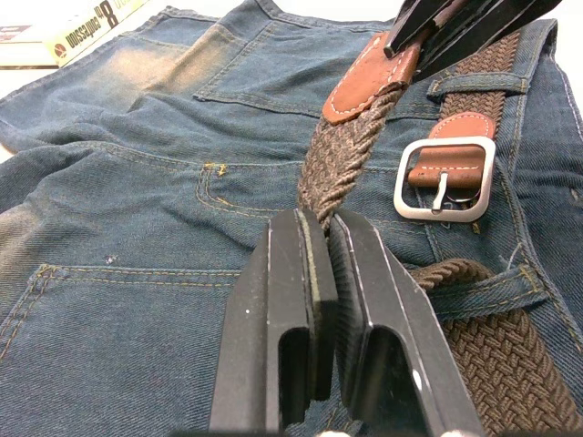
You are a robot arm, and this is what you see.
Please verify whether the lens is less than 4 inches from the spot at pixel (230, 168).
No
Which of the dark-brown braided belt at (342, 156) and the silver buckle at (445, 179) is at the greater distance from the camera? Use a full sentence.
Measured from the camera, the farther of the dark-brown braided belt at (342, 156) and the silver buckle at (445, 179) is the silver buckle.
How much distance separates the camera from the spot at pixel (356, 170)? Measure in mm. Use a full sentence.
The distance from the camera to the spot at pixel (356, 170) is 89 millimeters.
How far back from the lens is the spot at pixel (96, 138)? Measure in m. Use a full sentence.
The z-distance from the camera to the spot at pixel (96, 138) is 0.278 meters.
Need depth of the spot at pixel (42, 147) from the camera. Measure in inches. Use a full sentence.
Looking through the camera, the spot at pixel (42, 147) is about 10.5 inches away.
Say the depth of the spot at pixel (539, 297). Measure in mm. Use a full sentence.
The distance from the camera to the spot at pixel (539, 297) is 137 millimeters.
